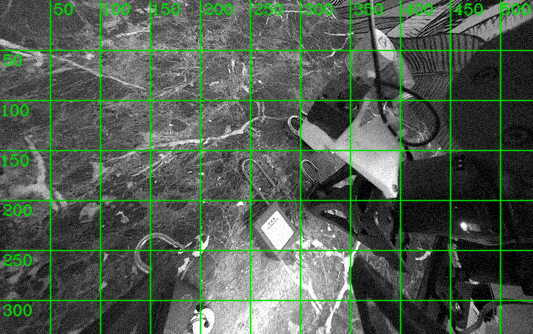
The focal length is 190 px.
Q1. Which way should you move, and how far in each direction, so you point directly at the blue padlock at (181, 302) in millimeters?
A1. 65 left, 82 down

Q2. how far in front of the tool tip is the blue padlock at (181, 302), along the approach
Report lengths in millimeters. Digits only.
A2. 30

